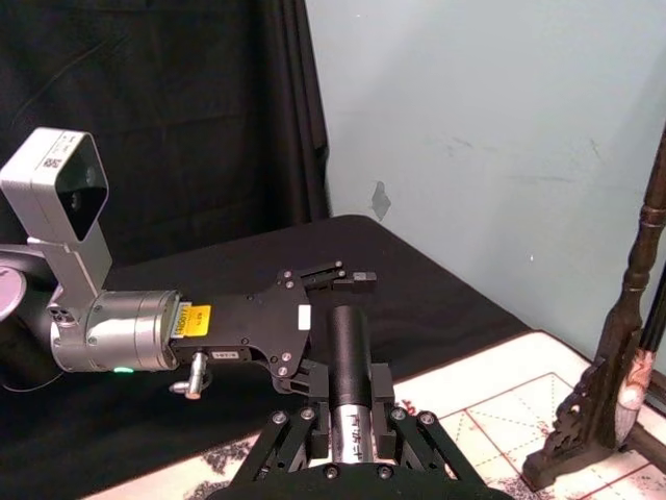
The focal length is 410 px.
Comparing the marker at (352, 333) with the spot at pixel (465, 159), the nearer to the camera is the marker at (352, 333).
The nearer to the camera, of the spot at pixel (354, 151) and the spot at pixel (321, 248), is the spot at pixel (321, 248).
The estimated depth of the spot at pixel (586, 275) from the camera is 38 centimeters.
